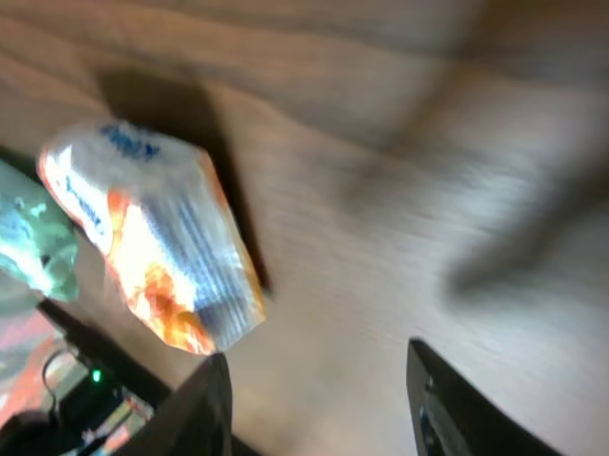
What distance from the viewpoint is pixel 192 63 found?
99 mm

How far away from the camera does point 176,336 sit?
0.128m

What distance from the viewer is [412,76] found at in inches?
2.77

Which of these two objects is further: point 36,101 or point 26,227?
point 26,227

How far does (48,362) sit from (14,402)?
114mm

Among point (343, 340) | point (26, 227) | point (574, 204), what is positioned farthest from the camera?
point (26, 227)

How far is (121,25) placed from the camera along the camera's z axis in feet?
0.344

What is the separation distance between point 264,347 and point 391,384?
73 millimetres

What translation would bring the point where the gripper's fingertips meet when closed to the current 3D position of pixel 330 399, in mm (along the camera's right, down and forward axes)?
(12, 48, 103)

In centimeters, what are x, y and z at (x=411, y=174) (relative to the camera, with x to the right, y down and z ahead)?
(2.2, -1.1, 8.4)

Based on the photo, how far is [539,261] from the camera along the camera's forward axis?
0.080 metres

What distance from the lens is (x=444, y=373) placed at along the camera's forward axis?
0.074 meters

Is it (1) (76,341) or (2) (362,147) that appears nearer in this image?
(2) (362,147)

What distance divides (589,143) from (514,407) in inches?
3.37

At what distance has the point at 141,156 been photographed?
0.377ft

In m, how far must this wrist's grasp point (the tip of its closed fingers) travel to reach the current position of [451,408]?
0.039

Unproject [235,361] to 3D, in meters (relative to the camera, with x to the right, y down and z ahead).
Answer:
(-0.041, 0.080, 0.247)

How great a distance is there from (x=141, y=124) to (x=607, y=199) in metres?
0.124

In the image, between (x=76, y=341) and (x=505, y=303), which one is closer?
(x=505, y=303)

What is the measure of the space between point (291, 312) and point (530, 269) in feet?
0.310

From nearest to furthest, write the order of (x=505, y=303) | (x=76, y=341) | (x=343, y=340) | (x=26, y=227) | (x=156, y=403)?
(x=505, y=303), (x=343, y=340), (x=26, y=227), (x=156, y=403), (x=76, y=341)

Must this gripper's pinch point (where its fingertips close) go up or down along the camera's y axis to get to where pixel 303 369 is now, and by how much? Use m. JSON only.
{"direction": "down", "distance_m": 0.031}

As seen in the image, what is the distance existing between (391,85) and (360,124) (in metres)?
0.011

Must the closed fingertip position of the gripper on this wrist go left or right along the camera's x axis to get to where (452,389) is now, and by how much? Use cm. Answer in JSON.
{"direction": "right", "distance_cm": 2.4}

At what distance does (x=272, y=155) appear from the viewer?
10.4cm

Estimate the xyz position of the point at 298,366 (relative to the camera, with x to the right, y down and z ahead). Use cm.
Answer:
(-0.3, 6.5, 19.2)

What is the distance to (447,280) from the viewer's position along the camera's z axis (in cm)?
9.8
